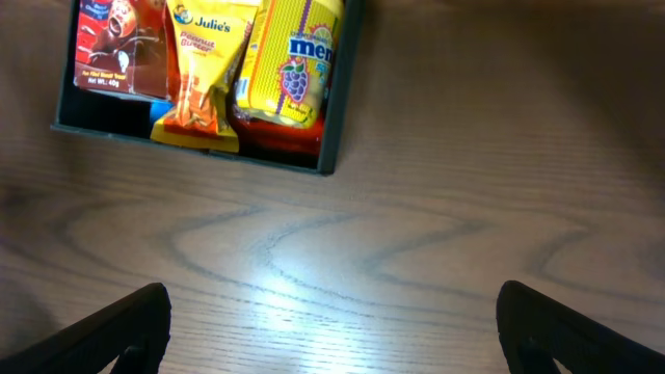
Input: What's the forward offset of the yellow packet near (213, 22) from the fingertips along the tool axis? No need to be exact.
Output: Roughly 187 millimeters.
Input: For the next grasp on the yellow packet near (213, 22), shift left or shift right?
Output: Left.
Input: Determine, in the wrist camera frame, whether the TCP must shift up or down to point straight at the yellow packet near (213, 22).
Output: Up.
